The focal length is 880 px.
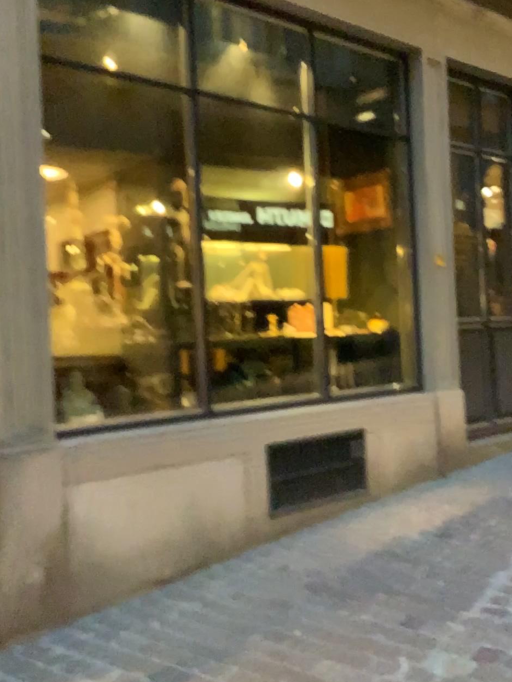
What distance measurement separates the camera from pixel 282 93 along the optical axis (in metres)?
4.37

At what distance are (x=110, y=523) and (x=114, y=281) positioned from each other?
123 cm

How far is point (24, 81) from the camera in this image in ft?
10.6

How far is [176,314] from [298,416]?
767 millimetres

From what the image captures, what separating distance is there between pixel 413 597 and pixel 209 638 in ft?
2.57

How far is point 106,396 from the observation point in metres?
4.12

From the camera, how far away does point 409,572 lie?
3.54 meters

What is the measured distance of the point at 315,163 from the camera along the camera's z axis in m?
4.51

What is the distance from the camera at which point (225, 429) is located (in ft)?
12.8

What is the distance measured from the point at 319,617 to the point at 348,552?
733 mm

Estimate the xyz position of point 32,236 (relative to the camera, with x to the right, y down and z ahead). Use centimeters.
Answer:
(-83, -39, 326)

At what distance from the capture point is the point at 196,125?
13.1 ft

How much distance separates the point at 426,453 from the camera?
4890 millimetres

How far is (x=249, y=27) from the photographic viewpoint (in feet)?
14.2

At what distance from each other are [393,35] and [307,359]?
1927mm

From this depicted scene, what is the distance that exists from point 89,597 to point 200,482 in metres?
0.68

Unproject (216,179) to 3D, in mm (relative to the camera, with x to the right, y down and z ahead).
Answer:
(-179, -748, 4039)

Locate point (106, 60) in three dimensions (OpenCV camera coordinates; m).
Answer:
(-0.72, -1.34, 4.17)
